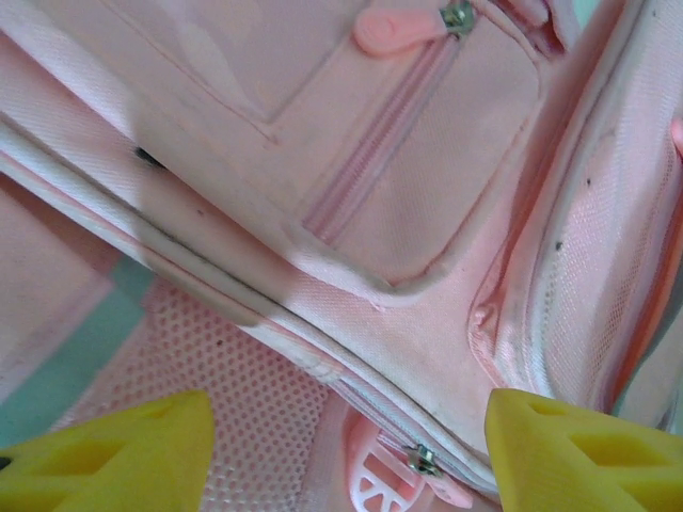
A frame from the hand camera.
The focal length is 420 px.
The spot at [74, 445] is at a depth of 0.070 meters.
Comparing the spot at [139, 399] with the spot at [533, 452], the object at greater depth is the spot at [139, 399].
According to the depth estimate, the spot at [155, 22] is 0.101 meters from the camera.
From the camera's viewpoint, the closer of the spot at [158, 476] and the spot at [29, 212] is the spot at [158, 476].
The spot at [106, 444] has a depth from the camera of 0.072 meters.
